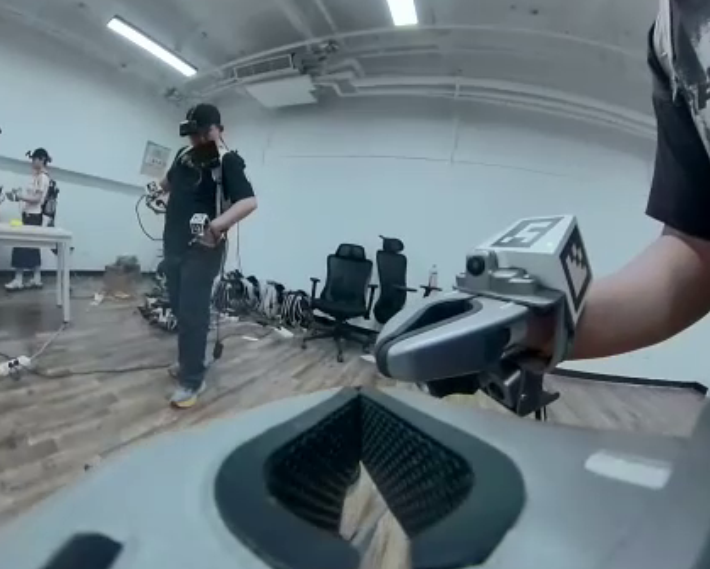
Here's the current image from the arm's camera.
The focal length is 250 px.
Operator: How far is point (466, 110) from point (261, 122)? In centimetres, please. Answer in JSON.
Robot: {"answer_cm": 301.1}
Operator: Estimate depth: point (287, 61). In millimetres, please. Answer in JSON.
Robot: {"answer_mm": 2220}
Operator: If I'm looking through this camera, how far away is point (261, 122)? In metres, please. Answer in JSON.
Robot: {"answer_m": 3.421}
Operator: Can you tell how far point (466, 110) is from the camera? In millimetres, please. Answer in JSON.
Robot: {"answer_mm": 2493}
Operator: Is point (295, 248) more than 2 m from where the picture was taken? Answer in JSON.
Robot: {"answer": true}
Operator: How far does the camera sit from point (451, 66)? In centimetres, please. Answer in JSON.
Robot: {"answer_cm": 227.7}
